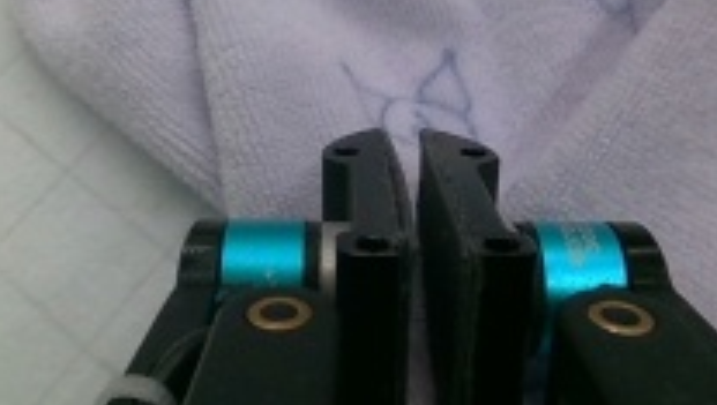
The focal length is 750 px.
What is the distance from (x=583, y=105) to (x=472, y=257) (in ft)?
0.160

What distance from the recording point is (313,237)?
0.280 feet

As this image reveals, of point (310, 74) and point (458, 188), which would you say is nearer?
point (458, 188)

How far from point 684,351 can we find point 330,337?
0.103 ft

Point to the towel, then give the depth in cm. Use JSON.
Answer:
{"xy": [635, 5], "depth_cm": 13.2}

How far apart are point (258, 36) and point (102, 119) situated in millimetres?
33

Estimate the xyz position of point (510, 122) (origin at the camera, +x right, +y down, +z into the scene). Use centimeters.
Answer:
(2.4, -1.3, 12.1)

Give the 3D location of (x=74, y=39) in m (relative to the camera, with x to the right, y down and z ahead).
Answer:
(-0.048, -0.027, 0.123)

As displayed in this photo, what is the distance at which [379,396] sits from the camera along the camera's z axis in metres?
0.083

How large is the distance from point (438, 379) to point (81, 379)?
0.197 ft

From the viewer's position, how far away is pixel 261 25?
116 millimetres

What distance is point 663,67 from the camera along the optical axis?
115 mm

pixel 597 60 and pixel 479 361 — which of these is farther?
pixel 597 60

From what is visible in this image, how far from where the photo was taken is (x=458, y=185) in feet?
0.297

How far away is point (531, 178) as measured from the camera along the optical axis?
11.1cm

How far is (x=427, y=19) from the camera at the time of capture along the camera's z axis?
0.127 meters

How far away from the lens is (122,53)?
4.55 inches
